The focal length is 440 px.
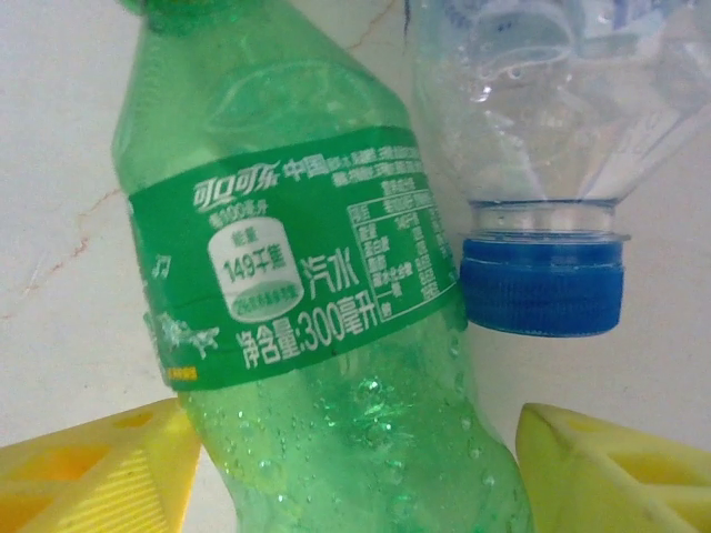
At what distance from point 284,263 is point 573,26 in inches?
2.31

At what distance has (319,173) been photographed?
67 mm

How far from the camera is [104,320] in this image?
12.6 centimetres

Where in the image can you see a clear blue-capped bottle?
[544, 133]

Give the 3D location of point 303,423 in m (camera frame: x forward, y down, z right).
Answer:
(0.071, 0.026, -0.008)

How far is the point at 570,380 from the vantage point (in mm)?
124

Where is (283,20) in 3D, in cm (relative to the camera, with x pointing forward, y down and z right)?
(8.0, -4.6, -1.3)

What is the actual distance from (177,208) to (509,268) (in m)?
0.059

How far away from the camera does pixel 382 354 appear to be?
0.072m

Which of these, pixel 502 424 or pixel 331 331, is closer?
pixel 331 331

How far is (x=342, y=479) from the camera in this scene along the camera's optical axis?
75 mm

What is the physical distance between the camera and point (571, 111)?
0.246 ft

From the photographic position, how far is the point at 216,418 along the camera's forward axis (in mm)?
75

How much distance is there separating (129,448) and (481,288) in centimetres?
6.8

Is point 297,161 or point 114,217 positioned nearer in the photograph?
point 297,161

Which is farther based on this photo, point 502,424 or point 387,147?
point 502,424

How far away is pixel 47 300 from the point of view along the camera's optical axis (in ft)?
0.412

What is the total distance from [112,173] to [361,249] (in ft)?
0.292
